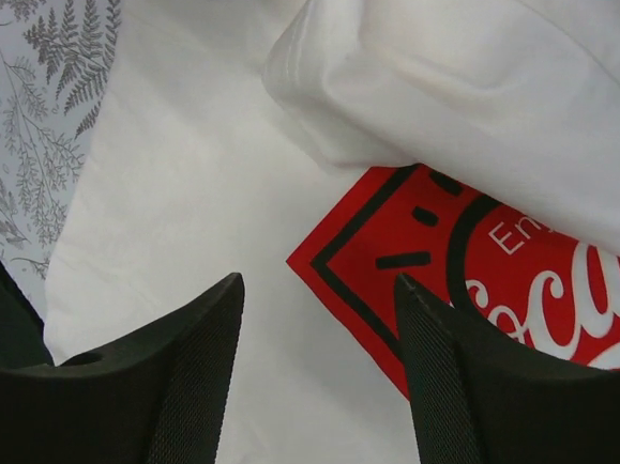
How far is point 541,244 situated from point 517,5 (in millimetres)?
98

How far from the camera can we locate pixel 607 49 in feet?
0.509

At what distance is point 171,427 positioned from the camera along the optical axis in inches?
3.22

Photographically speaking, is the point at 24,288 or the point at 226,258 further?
the point at 24,288

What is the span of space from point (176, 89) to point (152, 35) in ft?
0.115

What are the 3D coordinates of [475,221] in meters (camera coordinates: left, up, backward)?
(-0.073, 0.004, -0.182)

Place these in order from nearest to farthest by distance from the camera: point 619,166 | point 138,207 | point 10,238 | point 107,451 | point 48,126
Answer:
point 107,451 < point 619,166 < point 138,207 < point 48,126 < point 10,238

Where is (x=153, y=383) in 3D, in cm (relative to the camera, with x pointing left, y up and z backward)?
(2.7, -2.6, -7.3)

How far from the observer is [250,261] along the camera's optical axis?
0.233 m

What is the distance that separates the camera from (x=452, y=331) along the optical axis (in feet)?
0.296

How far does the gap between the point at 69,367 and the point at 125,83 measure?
22.7 cm

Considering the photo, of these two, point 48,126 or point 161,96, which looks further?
point 48,126

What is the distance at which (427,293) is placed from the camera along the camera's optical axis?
118 millimetres

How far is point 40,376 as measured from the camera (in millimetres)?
44

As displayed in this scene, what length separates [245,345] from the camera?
0.792 feet

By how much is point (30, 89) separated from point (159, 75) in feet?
0.375

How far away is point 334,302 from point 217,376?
4.24 inches

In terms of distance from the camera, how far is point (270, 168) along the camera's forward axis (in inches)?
8.71

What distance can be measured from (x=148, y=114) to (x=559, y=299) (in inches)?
9.29

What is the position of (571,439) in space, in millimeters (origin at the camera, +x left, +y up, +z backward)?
(-31, -25, -49)

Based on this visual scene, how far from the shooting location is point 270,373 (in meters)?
0.237

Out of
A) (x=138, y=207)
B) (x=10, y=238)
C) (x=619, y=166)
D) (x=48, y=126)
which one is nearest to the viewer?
(x=619, y=166)

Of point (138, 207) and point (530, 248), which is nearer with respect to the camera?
point (530, 248)
